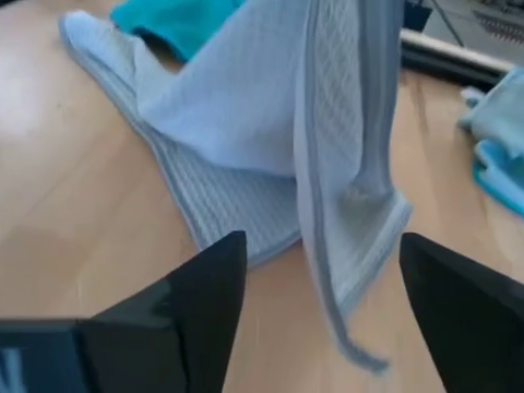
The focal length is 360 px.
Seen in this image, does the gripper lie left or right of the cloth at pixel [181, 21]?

Right

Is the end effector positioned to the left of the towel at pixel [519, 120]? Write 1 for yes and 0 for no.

1

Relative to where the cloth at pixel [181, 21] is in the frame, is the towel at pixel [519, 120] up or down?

Down

